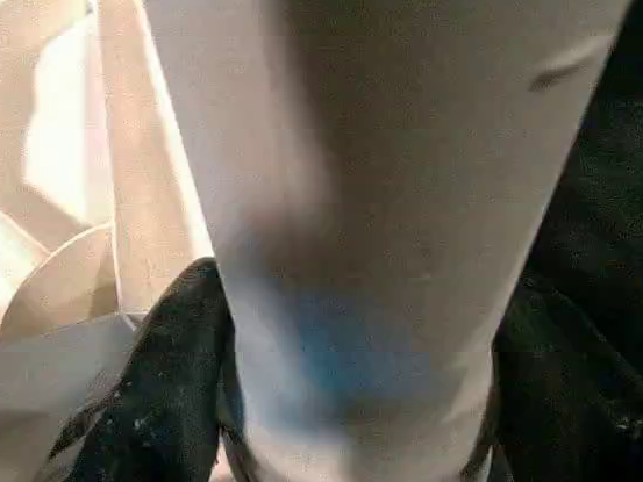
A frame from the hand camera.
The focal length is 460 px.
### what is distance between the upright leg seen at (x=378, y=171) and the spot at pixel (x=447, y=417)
The estimated distance from the spot at pixel (x=447, y=417) to the upright leg seen at (x=378, y=171) is 4.6 cm.

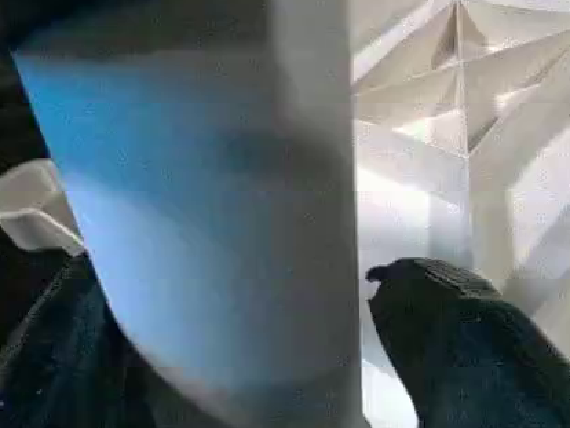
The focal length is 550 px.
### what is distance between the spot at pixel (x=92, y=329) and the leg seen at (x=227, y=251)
The estimated distance from the leg seen at (x=227, y=251) to the spot at pixel (x=92, y=329) is 2.3 cm.

